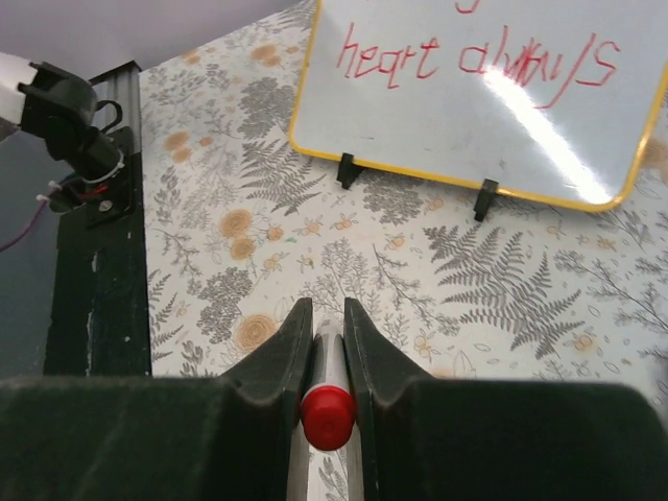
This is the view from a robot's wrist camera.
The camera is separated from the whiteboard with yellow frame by 34.8 cm.
